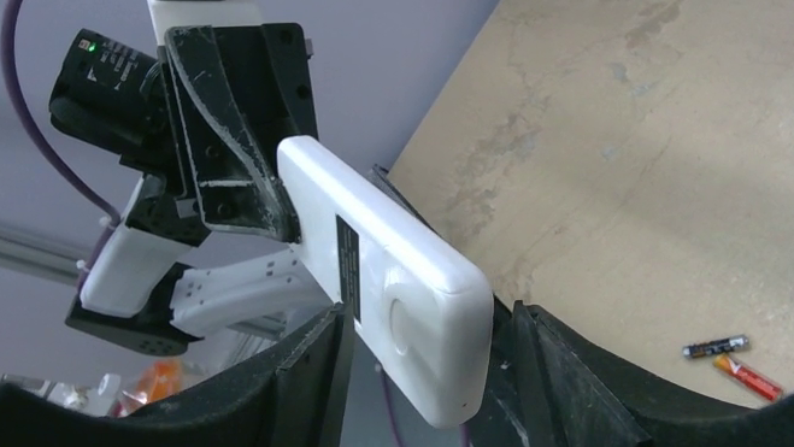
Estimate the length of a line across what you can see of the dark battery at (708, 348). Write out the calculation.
Actual size ≈ 4.4 cm
Endpoints: (682, 354), (748, 340)
Size in pixels = √((748 − 682)² + (354 − 340)²) = 67 px
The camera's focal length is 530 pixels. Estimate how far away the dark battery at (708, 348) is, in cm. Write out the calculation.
Distance = focal length × actual size ÷ size in pixels = 530 × 4.4 ÷ 67 = 34.8 cm
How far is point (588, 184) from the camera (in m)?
0.505
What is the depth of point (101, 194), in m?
0.669
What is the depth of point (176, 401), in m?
0.074
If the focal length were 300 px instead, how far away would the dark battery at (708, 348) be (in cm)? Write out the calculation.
Distance = focal length × actual size ÷ size in pixels = 300 × 4.4 ÷ 67 = 19.7 cm
